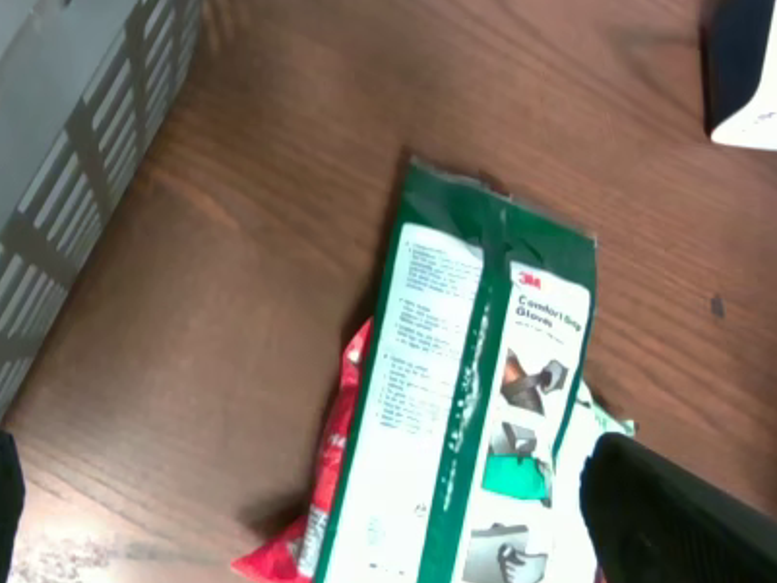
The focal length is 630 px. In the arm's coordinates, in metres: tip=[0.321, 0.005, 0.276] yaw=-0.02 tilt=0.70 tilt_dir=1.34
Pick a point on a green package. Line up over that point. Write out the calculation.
Green package: at (440, 525)
Where the gripper would land: (208, 408)
Gap right in the picture ≈ 0.121 m
Gap up in the picture ≈ -0.059 m
Picture right, in the arm's axes = (cos(yaw), sin(yaw)) = (cos(-0.02), sin(-0.02)) = (1.000, -0.020)
Picture up, in the arm's axes = (-sin(yaw), cos(yaw)) = (0.020, 1.000)
Move = gap right · picture right + gap up · picture up = 0.121 · (1.000, -0.020) + (-0.059) · (0.020, 1.000) = (0.120, -0.061) m
Target = tip + move = (0.321, 0.005) + (0.120, -0.061) = (0.441, -0.056) m
Distance to move = √(0.120² + (-0.061)²) = 0.135 m
Lined up before the move (within 0.02 m)? 0.135 ≥ 0.02, so no
